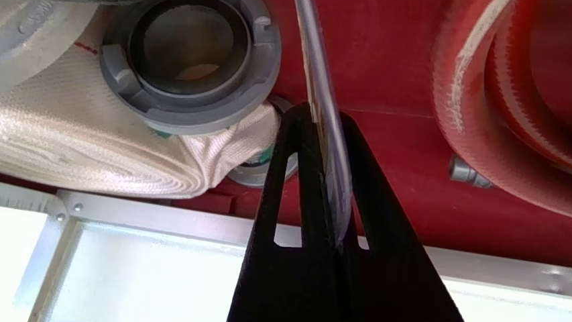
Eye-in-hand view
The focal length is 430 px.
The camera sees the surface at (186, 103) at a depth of 24.7 cm.
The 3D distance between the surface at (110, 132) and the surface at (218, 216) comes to 19.4 cm.
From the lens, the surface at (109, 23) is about 25.5 cm away.
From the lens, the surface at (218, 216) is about 44.0 cm away.
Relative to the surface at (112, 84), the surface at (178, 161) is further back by 8.7 cm.
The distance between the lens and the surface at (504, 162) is 21.2 cm.
